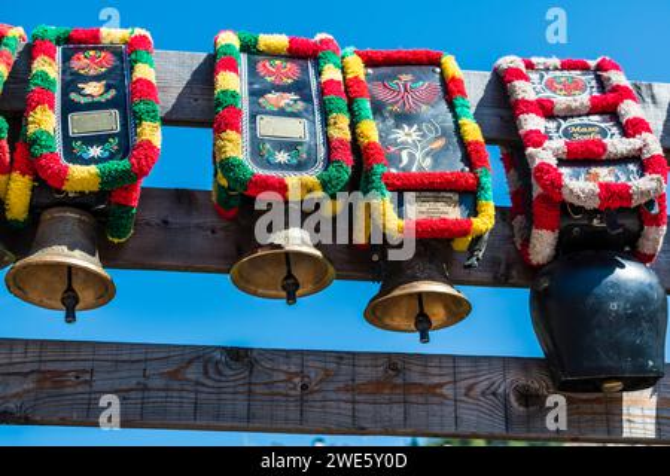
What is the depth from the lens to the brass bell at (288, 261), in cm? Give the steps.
Edges: (237, 288), (308, 233)
Real size across the line of sight ≈ 30.6 cm
Size in the image = √((308 − 237)² + (288 − 233)²) = 90 px
Focal length ≈ 1170 px
Distance from the camera = focal length × real size ÷ size in the image = 1170 × 30.6 ÷ 90 = 397.8 cm
